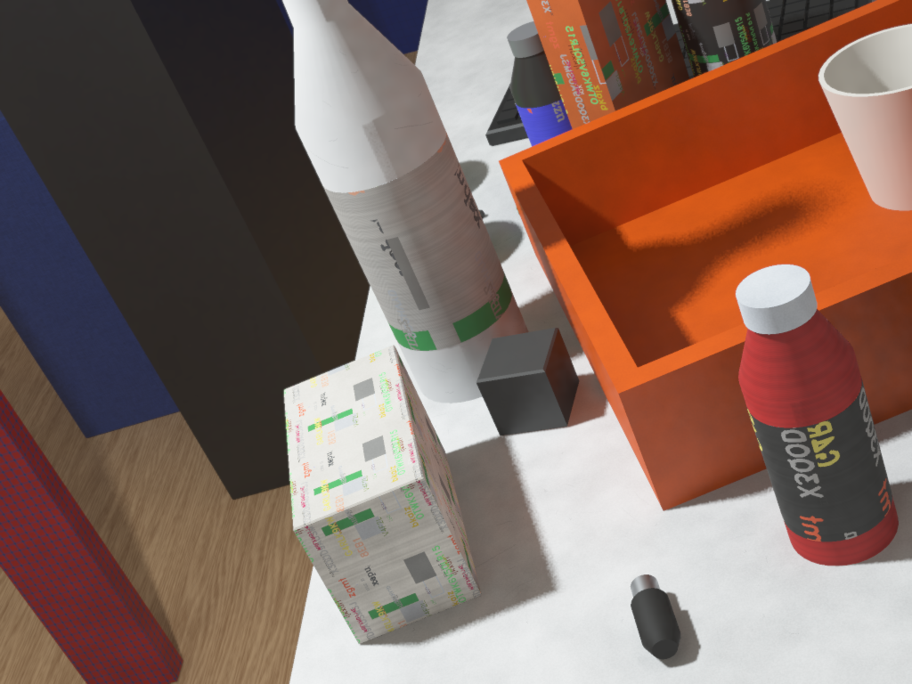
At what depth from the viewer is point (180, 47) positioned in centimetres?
214.2

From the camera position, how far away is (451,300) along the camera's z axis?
0.77 meters

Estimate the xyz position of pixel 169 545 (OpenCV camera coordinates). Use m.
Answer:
(-0.526, 0.374, 2.488)

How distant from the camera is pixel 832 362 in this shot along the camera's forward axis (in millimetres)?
546

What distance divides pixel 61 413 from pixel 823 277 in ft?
8.44

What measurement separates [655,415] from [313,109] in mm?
247

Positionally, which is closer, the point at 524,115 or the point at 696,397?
the point at 696,397

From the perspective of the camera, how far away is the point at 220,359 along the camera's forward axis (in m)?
2.35

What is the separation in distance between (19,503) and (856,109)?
152.7 centimetres

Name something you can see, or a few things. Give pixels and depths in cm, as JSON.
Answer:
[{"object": "box", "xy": [376, 497], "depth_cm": 62.6}, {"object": "plug", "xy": [655, 617], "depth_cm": 58.5}]

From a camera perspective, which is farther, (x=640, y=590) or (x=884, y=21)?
(x=884, y=21)

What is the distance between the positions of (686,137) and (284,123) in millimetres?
1735

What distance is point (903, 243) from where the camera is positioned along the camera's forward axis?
0.77 m

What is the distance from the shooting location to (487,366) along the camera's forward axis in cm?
75.4

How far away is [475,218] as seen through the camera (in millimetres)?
774

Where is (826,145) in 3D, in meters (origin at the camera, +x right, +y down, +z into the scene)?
(0.245, -0.130, 0.896)

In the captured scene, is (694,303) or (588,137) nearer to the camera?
(694,303)

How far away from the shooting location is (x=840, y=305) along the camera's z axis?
0.62 m
